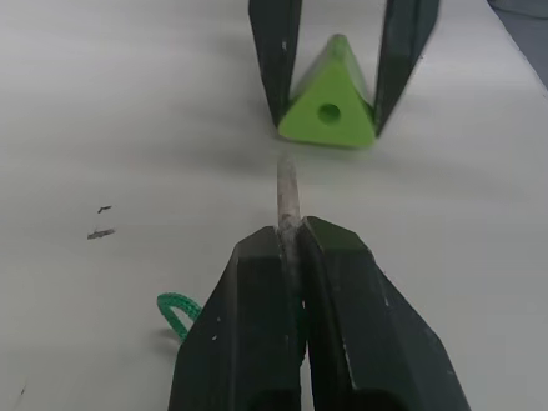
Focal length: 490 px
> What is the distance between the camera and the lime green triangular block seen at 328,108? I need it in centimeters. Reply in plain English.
I'd say 16.8 centimeters.
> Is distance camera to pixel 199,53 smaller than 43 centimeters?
Yes
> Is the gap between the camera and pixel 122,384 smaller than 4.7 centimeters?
No
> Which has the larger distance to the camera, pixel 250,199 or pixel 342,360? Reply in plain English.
Pixel 250,199 is more distant.
